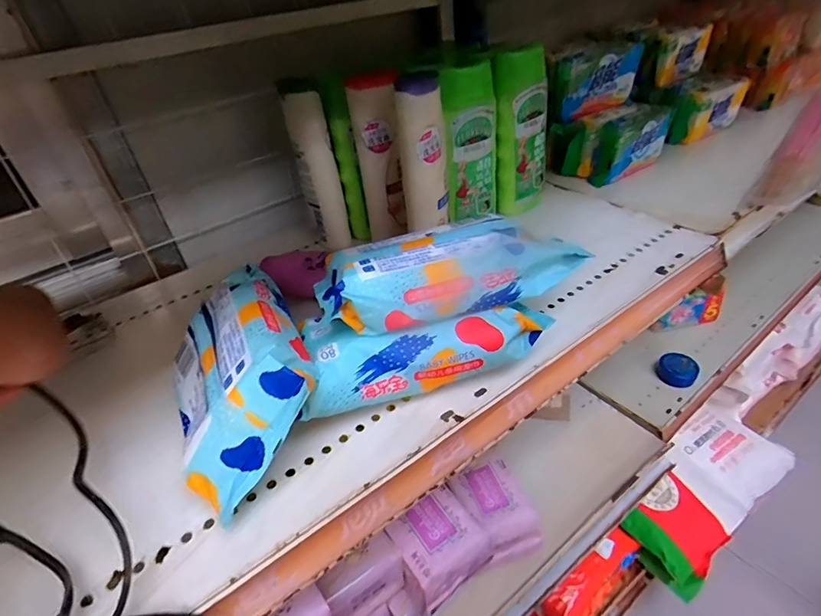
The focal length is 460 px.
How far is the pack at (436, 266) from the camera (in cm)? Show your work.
Edges: (323, 318), (590, 254)
Actual span ≈ 19.1 cm
Apparent span = sqrt((590 - 323)^2 + (318 - 254)^2) = 275 px
Depth = focal length * actual span / apparent span = 460 * 19.1 / 275 = 31.9 cm
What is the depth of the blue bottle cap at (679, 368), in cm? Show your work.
Edges: (654, 369), (700, 369)
Actual span ≈ 6.9 cm
Apparent span = 700 - 654 = 46 px
Depth = focal length * actual span / apparent span = 460 * 6.9 / 46 = 69.0 cm
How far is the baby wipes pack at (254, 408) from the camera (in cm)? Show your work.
Edges: (254, 265), (223, 522)
Actual span ≈ 16.1 cm
Apparent span = sqrt((254 - 223)^2 + (522 - 265)^2) = 259 px
Depth = focal length * actual span / apparent span = 460 * 16.1 / 259 = 28.6 cm
